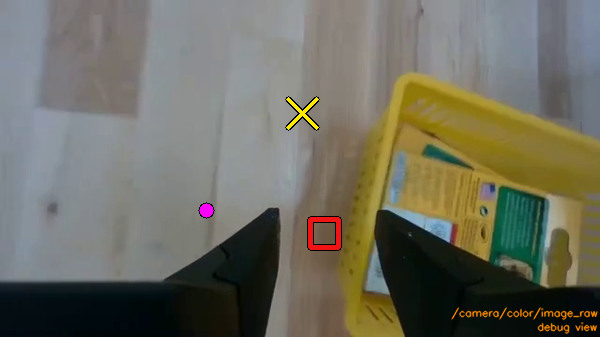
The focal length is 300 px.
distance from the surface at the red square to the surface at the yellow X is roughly 7.1 centimeters
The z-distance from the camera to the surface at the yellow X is 17.9 centimeters.
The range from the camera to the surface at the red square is 17.6 centimeters.
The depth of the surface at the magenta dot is 16.4 centimeters.
